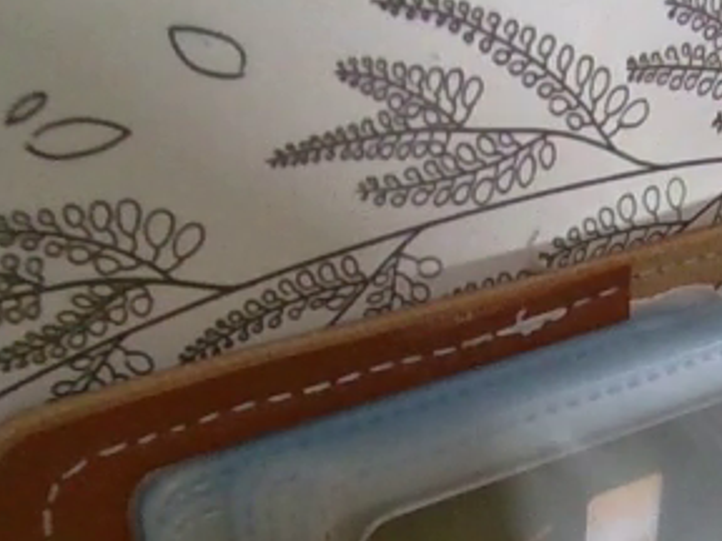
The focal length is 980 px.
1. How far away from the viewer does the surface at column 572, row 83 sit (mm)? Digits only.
84
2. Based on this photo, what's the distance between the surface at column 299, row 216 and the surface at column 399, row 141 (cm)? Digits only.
1.0
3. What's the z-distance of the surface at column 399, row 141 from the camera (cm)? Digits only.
7.8
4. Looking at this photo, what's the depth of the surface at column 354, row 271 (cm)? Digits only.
8.0
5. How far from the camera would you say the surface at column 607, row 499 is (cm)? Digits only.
8.4
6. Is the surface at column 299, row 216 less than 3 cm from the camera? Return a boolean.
false
